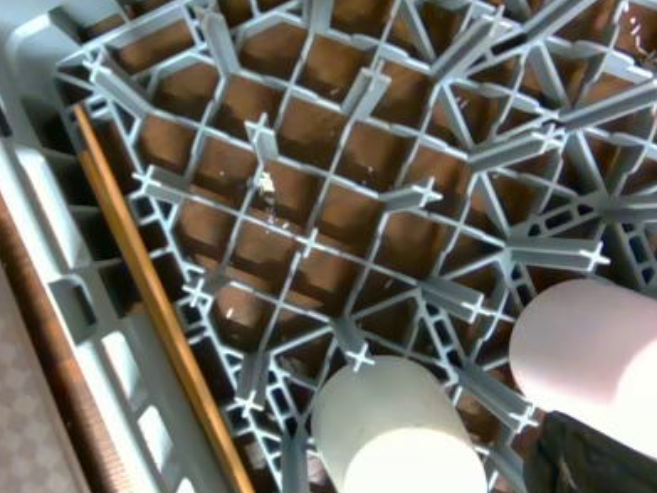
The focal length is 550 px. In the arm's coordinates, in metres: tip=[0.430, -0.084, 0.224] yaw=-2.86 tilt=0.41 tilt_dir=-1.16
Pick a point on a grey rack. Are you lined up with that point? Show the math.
Grey rack: pixel (644, 219)
Spot straight below the gripper: (275, 318)
Gap right in the image ≈ 0.185 m
Gap up in the image ≈ 0.056 m
Image right, in the arm's axes = (cos(yaw), sin(yaw)) = (cos(-2.86), sin(-2.86)) = (-0.961, -0.278)
Image up, in the arm's axes = (-sin(yaw), cos(yaw)) = (0.278, -0.961)
Move = gap right · image right + gap up · image up = 0.185 · (-0.961, -0.278) + 0.056 · (0.278, -0.961) = (-0.162, -0.105) m
Goal = tip + move = (0.430, -0.084) + (-0.162, -0.105) = (0.268, -0.189) m
Length of the move = √((-0.162)² + (-0.105)²) = 0.193 m
Lined up (within 0.02 m)? 0.193 ≥ 0.02, so no
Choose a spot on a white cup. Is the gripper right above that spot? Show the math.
White cup: pixel (404, 468)
Spot straight below the gripper: (275, 318)
Gap right in the image ≈ 0.055 m
Gap up in the image ≈ -0.049 m
Image right, in the arm's axes = (cos(yaw), sin(yaw)) = (cos(-2.86), sin(-2.86)) = (-0.961, -0.278)
Image up, in the arm's axes = (-sin(yaw), cos(yaw)) = (0.278, -0.961)
Move = gap right · image right + gap up · image up = 0.055 · (-0.961, -0.278) + (-0.049) · (0.278, -0.961) = (-0.066, 0.032) m
Goal = tip + move = (0.430, -0.084) + (-0.066, 0.032) = (0.364, -0.052) m
Length of the move = √((-0.066)² + 0.032²) = 0.073 m
Lined up (within 0.02 m)? 0.073 ≥ 0.02, so no
